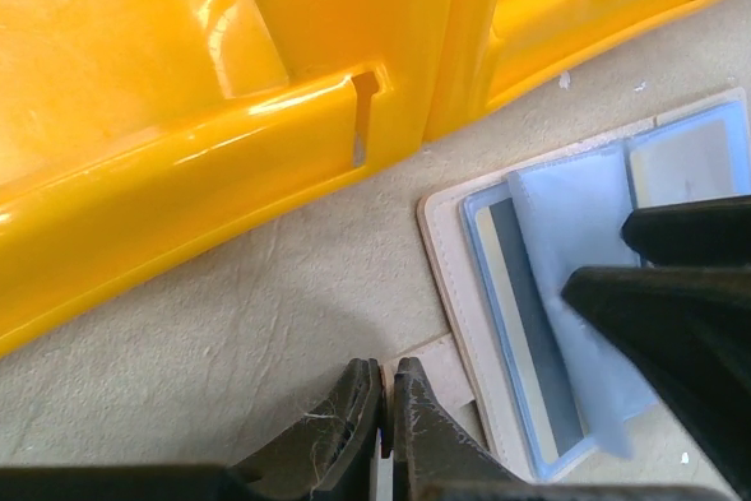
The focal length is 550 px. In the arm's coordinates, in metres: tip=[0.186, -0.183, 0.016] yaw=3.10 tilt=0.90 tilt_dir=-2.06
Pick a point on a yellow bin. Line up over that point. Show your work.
Yellow bin: pixel (117, 108)
Going straight down, the gripper lands at: (375, 366)
Gap right in the image ~ -0.064 m
Gap up in the image ~ 0.062 m
Image right, in the arm's axes = (cos(yaw), sin(yaw)) = (cos(3.10), sin(3.10)) = (-0.999, 0.042)
Image up, in the arm's axes = (-sin(yaw), cos(yaw)) = (-0.042, -0.999)
Move = gap right * image right + gap up * image up = -0.064 * (-0.999, 0.042) + 0.062 * (-0.042, -0.999) = (0.061, -0.065) m
New position = tip + move = (0.186, -0.183) + (0.061, -0.065) = (0.247, -0.248) m
Distance to move = sqrt(0.061**2 + (-0.065)**2) = 0.089 m
Lined up to begin with (within 0.02 m)? 0.089 >= 0.02, so no
